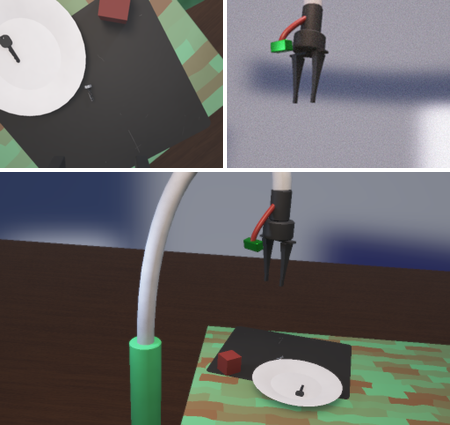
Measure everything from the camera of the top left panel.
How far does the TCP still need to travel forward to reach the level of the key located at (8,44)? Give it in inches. 8
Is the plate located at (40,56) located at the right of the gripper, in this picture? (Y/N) N
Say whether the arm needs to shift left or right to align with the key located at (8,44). left
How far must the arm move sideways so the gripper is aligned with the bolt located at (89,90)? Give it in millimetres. left by 40
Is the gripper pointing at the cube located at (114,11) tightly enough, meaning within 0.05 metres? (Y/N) N
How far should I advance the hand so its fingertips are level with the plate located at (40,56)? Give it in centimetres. 22
